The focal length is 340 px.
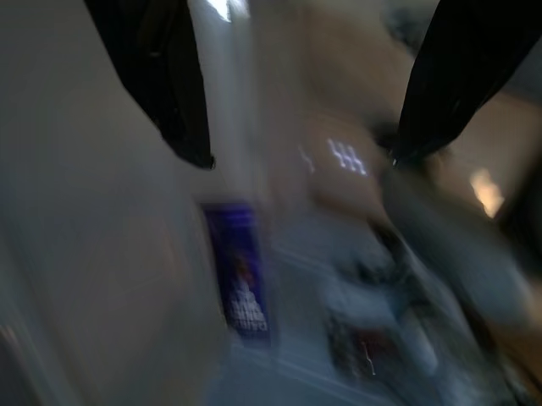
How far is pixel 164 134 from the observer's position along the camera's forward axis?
86mm

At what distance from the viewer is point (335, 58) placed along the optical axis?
2.777 feet

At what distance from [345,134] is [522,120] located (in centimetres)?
43.4

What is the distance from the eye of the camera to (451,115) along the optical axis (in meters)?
0.08

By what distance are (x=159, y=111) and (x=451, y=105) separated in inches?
2.73

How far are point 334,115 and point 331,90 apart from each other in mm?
64

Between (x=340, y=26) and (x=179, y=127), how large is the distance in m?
0.87

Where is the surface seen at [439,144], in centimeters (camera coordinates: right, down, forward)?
(4.5, -1.7, 8.9)

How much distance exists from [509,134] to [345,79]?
0.43 m

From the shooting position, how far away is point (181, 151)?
9.3cm

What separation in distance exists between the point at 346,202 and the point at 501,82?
0.75 meters

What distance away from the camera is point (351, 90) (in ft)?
2.83

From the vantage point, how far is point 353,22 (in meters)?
0.82

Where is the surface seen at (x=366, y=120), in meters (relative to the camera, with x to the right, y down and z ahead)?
(0.245, -0.226, 0.860)

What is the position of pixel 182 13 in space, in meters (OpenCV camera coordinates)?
(-0.019, -0.042, 0.072)

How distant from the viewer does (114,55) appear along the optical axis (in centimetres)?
6.7

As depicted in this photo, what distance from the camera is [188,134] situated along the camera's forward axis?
8.6 centimetres

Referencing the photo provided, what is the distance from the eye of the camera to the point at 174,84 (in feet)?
0.24
